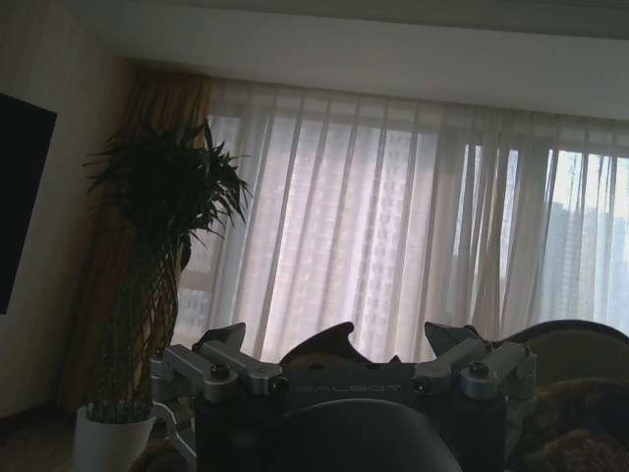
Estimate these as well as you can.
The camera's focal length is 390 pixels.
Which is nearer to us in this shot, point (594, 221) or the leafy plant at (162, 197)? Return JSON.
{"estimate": "leafy plant at (162, 197)"}
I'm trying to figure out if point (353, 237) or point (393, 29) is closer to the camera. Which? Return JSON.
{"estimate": "point (393, 29)"}
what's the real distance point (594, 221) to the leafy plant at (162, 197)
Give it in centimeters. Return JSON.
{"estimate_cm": 246}
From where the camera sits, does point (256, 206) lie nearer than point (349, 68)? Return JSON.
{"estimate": false}
